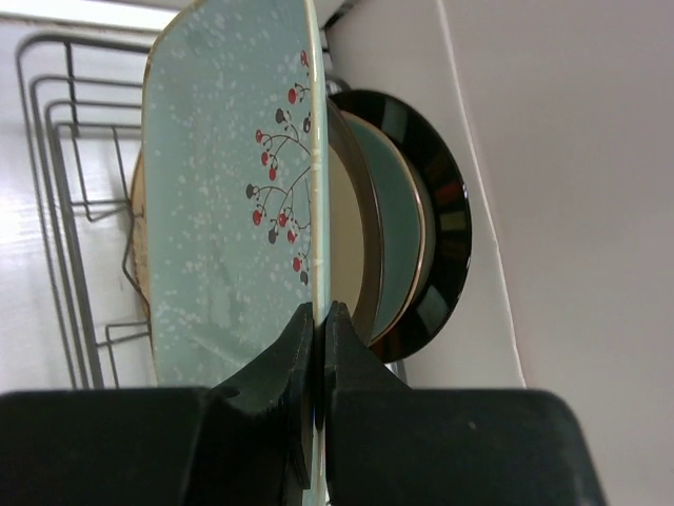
the surface at (44, 147)/the surface at (347, 137) farther from lens: The surface at (44, 147)
the surface at (137, 141) depth from viewpoint: 371 mm
farther target (the surface at (643, 354), the surface at (506, 348)): The surface at (506, 348)
the surface at (177, 220) depth: 209 mm
estimated depth of the surface at (526, 103): 387 mm
dist the surface at (643, 354) to the surface at (44, 147): 529 mm
